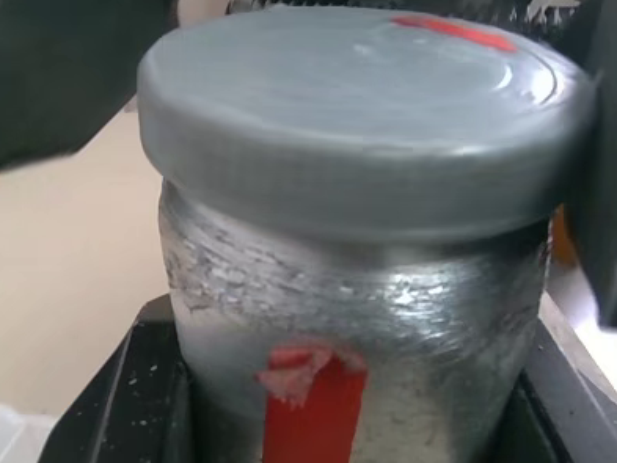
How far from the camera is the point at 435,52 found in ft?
0.225

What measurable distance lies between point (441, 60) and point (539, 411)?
39 mm

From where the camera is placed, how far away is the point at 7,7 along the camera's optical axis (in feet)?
0.209

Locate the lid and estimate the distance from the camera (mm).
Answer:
(365, 124), 53 mm

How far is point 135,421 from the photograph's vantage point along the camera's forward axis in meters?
0.062

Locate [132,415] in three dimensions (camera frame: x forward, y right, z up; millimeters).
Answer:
(62, -18, -19)

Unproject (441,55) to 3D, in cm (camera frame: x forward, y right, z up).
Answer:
(6.8, 1.4, 1.9)

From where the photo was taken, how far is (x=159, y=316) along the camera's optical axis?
0.077m

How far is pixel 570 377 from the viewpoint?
70 mm

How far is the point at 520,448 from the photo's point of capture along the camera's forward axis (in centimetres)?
6.8

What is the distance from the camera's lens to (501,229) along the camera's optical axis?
5.5 centimetres

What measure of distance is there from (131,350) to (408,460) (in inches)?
1.33

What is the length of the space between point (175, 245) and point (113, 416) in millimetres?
19

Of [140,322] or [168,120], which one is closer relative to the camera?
[168,120]

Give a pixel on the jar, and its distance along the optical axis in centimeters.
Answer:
(347, 405), 6.0 centimeters

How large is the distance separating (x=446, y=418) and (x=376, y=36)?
0.141 ft

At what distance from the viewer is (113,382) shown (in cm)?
6.7
